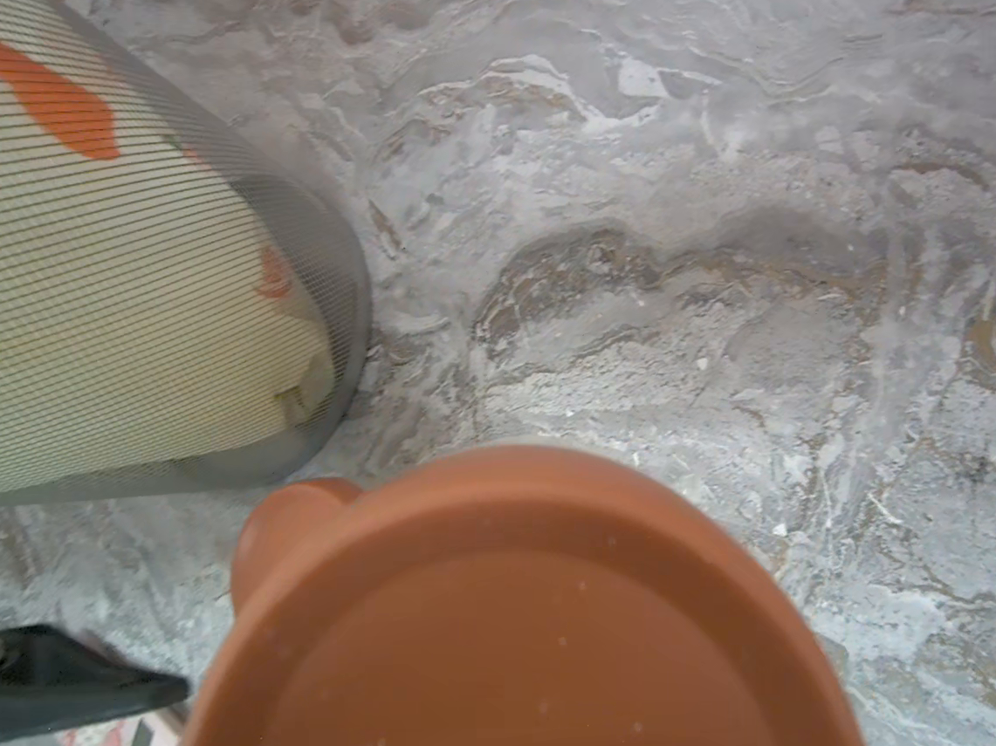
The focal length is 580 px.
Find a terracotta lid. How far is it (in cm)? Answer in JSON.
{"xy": [522, 725], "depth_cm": 6.5}
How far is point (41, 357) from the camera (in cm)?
23.6
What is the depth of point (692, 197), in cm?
32.2
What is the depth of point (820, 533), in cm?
28.0
